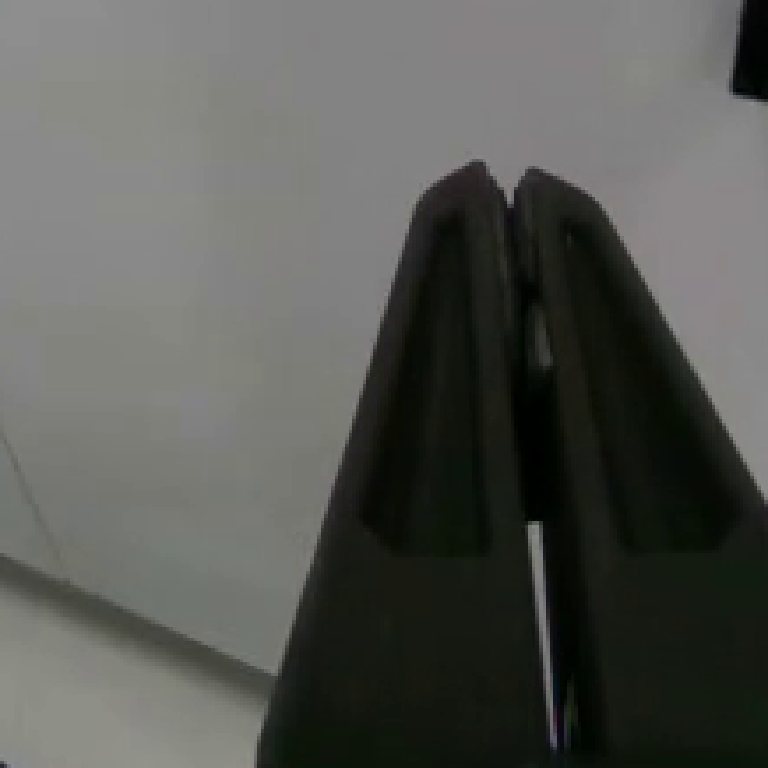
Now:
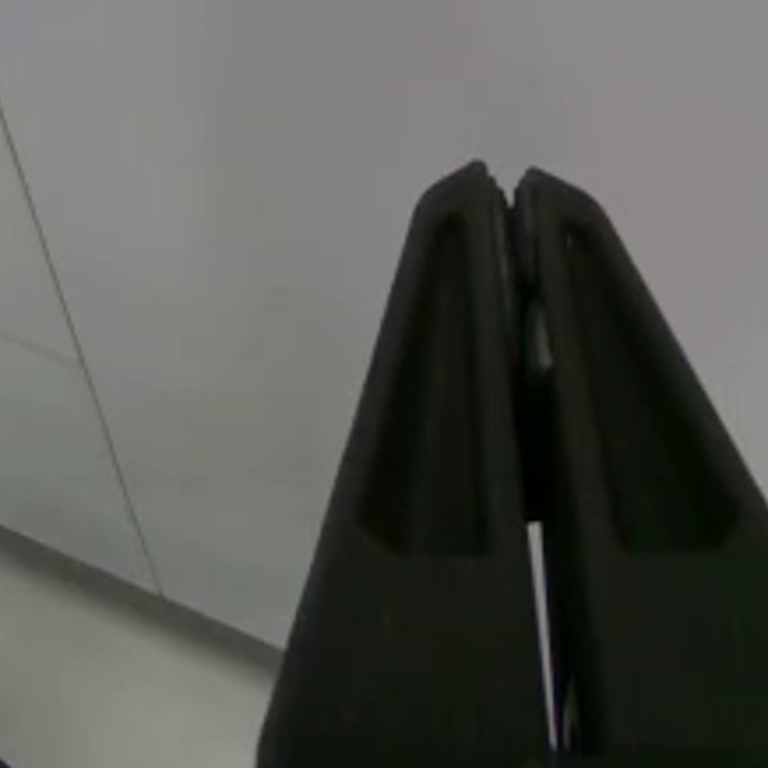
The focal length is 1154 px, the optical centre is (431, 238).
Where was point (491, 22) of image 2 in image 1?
[272, 7]
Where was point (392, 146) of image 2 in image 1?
[205, 129]
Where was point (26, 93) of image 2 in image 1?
out of view
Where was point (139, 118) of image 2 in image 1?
out of view
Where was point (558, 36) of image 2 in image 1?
[333, 20]
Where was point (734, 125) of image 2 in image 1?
[499, 103]
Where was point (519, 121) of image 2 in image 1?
[312, 103]
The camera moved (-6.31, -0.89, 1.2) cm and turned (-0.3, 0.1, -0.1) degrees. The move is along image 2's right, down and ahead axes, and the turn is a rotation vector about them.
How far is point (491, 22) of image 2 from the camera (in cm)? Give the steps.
In image 1: (272, 7)
Lens distortion: small
Without the rotation = (272, 7) rotated by (0.3, -0.1, 0.1) degrees = (270, 0)
Parallax in x = 270 - 491 = -221 px
Pixels from centre = 270 - 431 = -161 px
Depth = (focal length * move right - pixels from centre * move ahead) / parallax = (1154 * (-6.31) - (-161) * 1.2) / (-221) = (-7281.74 - (-193.2)) / (-221) = -7088.54 / (-221) = 32.1 cm
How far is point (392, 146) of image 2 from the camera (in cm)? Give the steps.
In image 1: (205, 129)
Lens distortion: small
Without the rotation = (205, 129) rotated by (0.3, -0.1, 0.1) degrees = (203, 122)
Parallax in x = 203 - 392 = -189 px
Pixels from centre = 203 - 431 = -228 px
Depth = (focal length * move right - pixels from centre * move ahead) / parallax = (1154 * (-6.31) - (-228) * 1.2) / (-189) = (-7281.74 - (-273.6)) / (-189) = -7008.14 / (-189) = 37.1 cm
